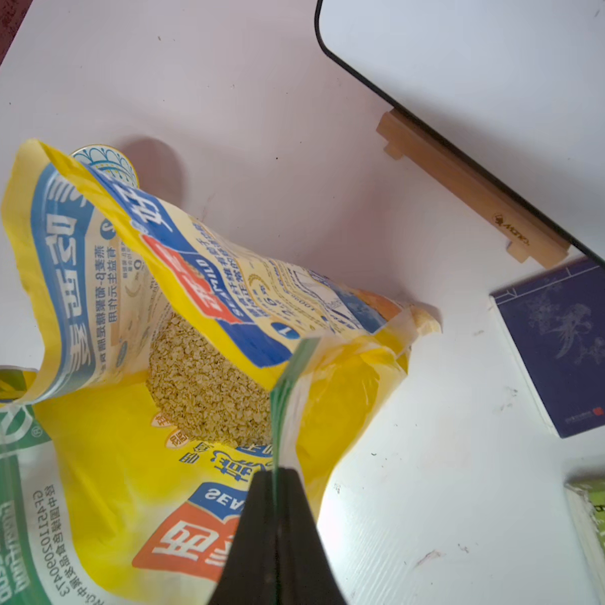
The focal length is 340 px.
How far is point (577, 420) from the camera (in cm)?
30.0
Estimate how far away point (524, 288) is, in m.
0.323
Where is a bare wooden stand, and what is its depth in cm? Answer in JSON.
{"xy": [534, 240], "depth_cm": 28.3}
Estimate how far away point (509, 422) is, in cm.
32.2
